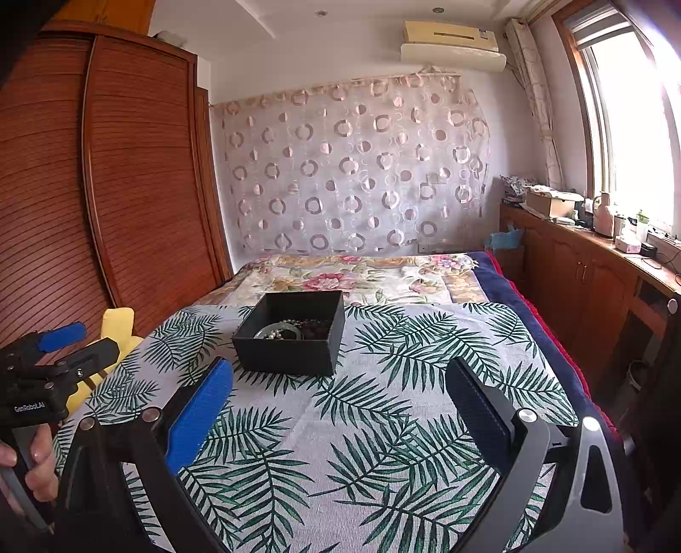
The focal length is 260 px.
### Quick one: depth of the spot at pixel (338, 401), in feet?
Approx. 0.9 feet.

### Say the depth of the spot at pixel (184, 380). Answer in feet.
Approx. 1.0 feet.

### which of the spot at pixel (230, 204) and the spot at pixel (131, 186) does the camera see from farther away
The spot at pixel (230, 204).

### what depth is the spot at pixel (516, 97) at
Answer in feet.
Approx. 4.6 feet.

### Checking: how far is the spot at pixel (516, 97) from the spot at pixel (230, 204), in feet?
Approx. 9.1 feet.

